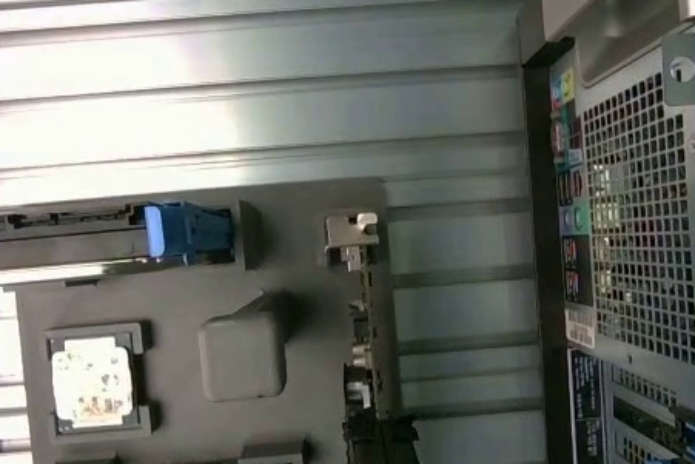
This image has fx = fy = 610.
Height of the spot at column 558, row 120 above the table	2.3 centimeters
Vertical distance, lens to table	35.7 centimeters
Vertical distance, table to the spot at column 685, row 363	13.0 centimeters
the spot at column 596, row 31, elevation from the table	5.8 centimeters
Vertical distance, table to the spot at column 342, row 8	0.0 centimeters
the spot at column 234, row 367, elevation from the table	14.5 centimeters
